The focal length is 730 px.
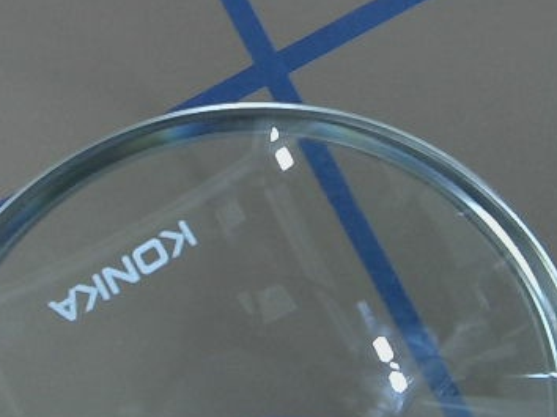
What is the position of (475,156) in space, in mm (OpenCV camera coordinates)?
(81, -22, 306)

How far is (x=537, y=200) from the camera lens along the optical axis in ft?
1.017

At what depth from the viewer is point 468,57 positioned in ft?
0.977

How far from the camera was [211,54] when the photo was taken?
293mm

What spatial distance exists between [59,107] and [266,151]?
8.8 centimetres

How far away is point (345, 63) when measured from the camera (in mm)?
296

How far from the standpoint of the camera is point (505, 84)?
0.985 feet

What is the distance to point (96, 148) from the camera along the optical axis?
20.2 cm

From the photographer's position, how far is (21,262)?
0.889 ft

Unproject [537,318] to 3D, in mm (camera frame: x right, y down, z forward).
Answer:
(78, 33, 231)

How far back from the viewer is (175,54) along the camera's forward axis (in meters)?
0.292

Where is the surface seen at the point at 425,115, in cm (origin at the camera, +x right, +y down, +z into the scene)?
(6.0, -3.8, 30.2)

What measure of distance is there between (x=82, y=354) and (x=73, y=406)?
0.060ft

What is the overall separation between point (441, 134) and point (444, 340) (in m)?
0.082

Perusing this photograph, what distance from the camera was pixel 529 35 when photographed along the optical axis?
297 millimetres

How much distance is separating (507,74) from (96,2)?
0.169m

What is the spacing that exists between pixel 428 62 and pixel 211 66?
0.289 ft

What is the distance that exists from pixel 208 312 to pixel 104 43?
11.6 centimetres
